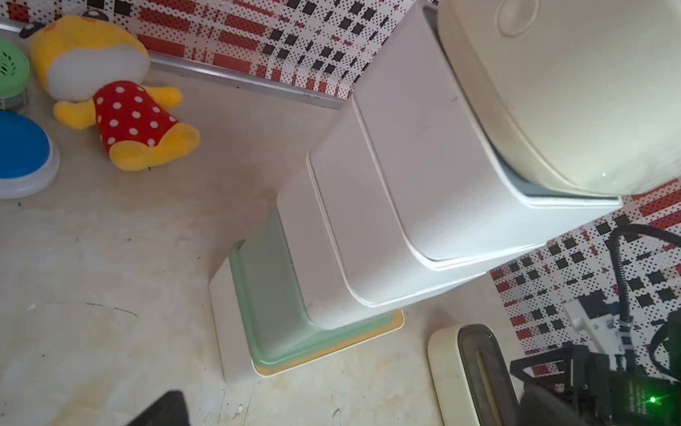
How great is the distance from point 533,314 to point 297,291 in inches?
28.08

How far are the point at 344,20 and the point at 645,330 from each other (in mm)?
778

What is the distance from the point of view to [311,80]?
746 mm

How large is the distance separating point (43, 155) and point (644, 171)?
495 mm

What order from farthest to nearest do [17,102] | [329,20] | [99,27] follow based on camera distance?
[329,20] > [99,27] > [17,102]

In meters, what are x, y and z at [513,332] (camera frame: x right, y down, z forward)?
(0.381, 0.245, 0.734)

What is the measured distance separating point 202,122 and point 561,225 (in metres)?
0.493

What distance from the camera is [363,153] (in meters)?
0.213

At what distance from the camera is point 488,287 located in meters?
0.754

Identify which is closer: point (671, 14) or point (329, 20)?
point (671, 14)

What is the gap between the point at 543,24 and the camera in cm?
13.3

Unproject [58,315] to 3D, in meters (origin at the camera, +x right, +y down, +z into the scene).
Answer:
(-0.272, 0.093, 0.339)

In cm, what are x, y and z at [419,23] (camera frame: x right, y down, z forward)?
(4.2, -9.4, 18.0)

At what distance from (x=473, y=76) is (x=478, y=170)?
4.1 centimetres

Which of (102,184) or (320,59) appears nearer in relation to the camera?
(102,184)

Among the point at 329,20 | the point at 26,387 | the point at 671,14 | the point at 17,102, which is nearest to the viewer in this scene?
the point at 671,14

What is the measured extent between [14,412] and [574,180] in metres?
0.441

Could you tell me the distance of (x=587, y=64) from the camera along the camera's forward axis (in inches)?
4.83

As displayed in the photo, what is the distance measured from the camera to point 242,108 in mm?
588

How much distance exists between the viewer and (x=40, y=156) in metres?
0.365

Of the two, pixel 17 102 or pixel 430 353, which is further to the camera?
pixel 430 353

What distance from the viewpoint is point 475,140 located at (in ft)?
0.504

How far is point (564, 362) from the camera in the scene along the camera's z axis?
379mm
